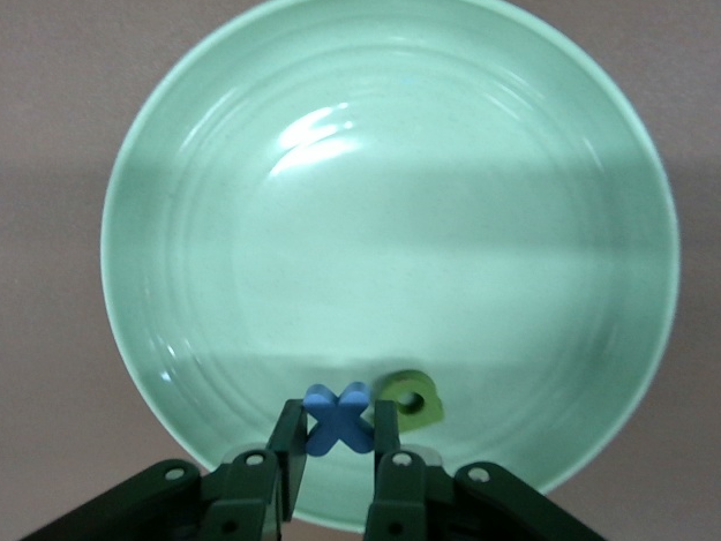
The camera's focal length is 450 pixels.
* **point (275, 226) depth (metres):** 0.175
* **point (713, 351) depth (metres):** 0.178
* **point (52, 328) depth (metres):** 0.201
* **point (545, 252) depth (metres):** 0.166
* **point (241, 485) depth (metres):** 0.105
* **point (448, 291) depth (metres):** 0.175
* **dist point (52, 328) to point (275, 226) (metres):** 0.117
